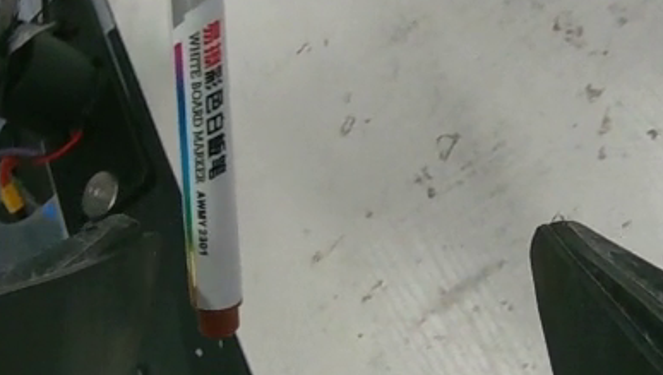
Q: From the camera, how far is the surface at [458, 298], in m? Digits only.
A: 0.337
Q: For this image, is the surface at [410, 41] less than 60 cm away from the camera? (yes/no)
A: Yes
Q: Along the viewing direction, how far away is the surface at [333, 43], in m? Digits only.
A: 0.418
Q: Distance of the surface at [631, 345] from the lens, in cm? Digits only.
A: 9.9
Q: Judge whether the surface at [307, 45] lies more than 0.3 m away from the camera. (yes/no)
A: Yes
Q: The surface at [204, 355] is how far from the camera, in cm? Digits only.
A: 40.2
